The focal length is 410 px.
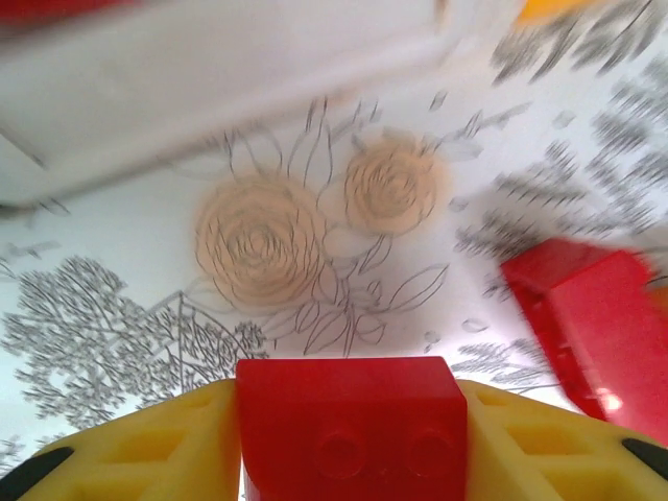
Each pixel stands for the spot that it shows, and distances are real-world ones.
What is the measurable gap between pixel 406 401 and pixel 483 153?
7.5 cm

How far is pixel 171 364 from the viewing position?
0.128 metres

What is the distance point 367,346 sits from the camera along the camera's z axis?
0.409ft

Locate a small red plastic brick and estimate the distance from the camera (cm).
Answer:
(349,419), 7.6 cm

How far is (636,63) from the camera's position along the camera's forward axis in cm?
11.2

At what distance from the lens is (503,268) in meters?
0.119

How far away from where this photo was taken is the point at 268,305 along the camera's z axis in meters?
0.124

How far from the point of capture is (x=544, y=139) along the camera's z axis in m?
0.115

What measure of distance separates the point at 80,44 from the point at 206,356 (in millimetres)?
89

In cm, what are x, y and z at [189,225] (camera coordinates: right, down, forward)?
(-4.5, -0.8, 12.2)

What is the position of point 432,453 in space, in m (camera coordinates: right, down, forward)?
(0.018, 0.039, 0.077)

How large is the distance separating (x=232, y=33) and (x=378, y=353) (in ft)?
0.305

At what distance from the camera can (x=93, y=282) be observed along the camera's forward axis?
0.411 feet

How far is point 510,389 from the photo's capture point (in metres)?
0.125

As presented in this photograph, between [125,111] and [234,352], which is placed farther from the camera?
[234,352]

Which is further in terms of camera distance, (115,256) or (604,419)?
(115,256)

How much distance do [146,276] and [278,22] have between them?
3.33 inches
